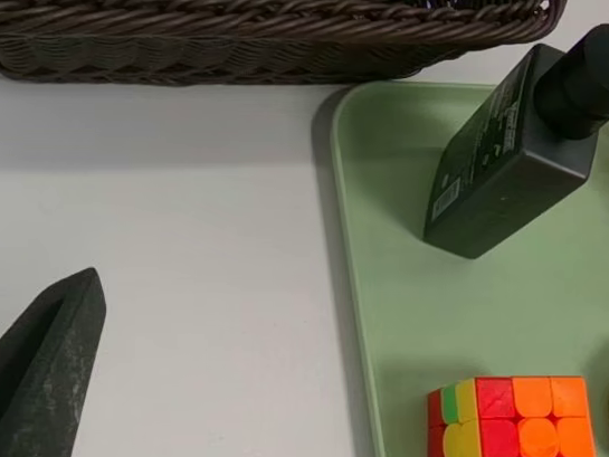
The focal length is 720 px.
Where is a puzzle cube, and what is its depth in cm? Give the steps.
Position in the image: (510, 422)
Edges: (428, 443), (592, 440)
Size in pixels = sqrt((592 - 428)^2 + (443 - 440)^2) = 164 px
Physical size: about 7.3 cm
Distance = focal length * physical size / size in pixels = 720 * 7.3 / 164 = 32.0 cm
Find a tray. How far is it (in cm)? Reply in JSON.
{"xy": [520, 311], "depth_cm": 38.8}
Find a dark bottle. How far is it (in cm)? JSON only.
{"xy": [520, 152], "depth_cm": 29.2}
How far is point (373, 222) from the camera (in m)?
0.381
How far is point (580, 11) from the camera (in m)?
0.465
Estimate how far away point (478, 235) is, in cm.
36.1
